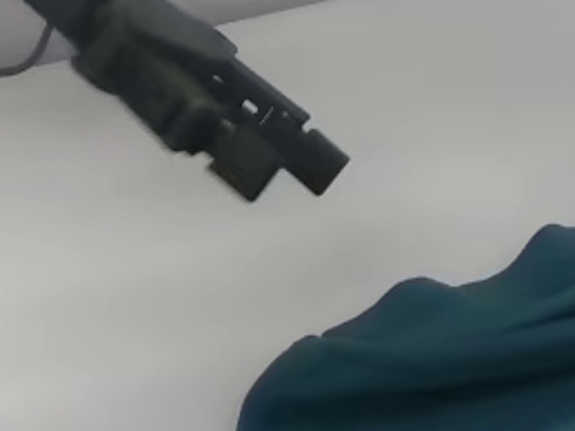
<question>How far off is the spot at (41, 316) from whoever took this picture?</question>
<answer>608 millimeters</answer>
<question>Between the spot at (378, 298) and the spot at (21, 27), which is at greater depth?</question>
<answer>the spot at (21, 27)</answer>
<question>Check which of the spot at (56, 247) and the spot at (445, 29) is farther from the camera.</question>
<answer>the spot at (445, 29)</answer>
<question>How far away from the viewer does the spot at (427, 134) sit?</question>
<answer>704 millimeters</answer>
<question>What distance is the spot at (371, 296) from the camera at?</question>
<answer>592 millimeters</answer>
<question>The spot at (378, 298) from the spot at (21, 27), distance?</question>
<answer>359 millimeters</answer>
